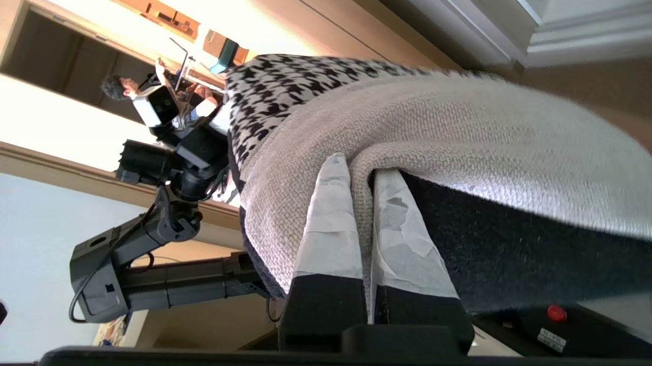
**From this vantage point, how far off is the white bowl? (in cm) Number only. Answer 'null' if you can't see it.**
null

**Which one is more in the foreground, the spot at <620, 46> or the spot at <78, 56>?**
spot at <620, 46>

**Depth of the person from the viewer? (in cm) Number only. Answer 'null' if you can't see it.**
310.3

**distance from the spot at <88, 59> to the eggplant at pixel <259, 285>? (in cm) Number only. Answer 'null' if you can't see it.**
null

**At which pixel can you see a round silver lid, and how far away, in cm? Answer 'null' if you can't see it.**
null

